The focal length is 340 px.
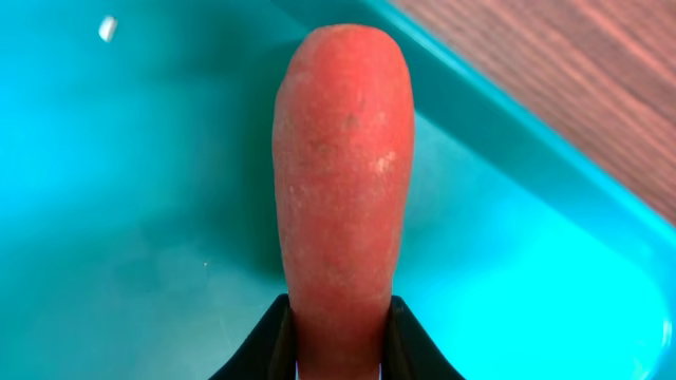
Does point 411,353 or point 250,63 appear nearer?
point 411,353

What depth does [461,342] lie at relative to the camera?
126 millimetres

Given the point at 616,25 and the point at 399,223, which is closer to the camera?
the point at 399,223

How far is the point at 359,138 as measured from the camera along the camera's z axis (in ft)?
0.227

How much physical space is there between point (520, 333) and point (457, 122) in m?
0.085

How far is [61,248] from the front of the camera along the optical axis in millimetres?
99

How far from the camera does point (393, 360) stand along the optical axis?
0.072 metres

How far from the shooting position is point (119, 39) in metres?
0.091

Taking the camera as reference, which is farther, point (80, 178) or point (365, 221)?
point (80, 178)

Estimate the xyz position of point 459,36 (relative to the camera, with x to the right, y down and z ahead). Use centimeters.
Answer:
(3.8, -4.8, 10.6)

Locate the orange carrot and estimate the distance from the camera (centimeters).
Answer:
[343, 168], 7.0 centimeters

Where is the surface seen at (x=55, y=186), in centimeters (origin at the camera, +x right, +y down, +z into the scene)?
(-8.0, -0.1, 9.5)

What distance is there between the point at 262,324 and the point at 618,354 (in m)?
0.149

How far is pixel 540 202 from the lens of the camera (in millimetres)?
119

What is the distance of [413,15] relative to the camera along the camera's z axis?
0.103m

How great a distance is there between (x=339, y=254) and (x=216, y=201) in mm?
48

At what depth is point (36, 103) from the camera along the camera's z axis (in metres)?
0.091

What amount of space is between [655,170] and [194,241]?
6.49 inches

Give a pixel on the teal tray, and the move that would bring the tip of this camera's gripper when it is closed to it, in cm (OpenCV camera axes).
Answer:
(128,211), offset (-6.1, -2.8, 0.5)
